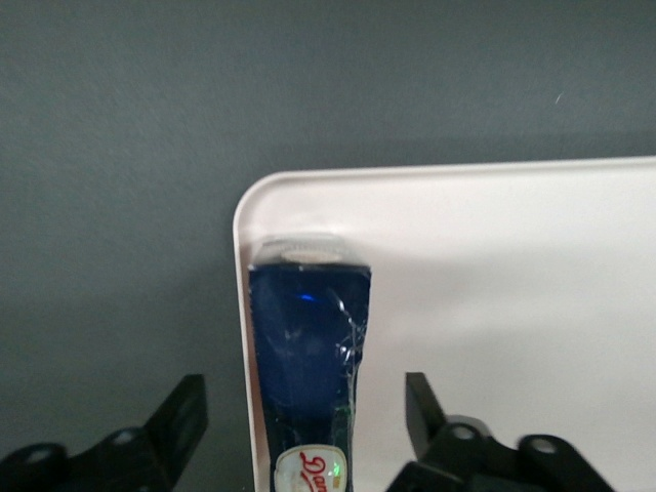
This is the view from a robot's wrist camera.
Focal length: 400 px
Question: What left/right and up/down correction puts the cookie box at column 308, row 328 dead ahead of the jaws?
Answer: right: 0.3 cm; up: 2.4 cm

Question: Please give the horizontal and the vertical move that line up the jaws with the tray at column 492, row 267.
Answer: right: 9.0 cm; up: 4.0 cm

Question: How far should the end effector advance along its axis to be level with the tray at column 492, row 267?
Answer: 3.3 cm

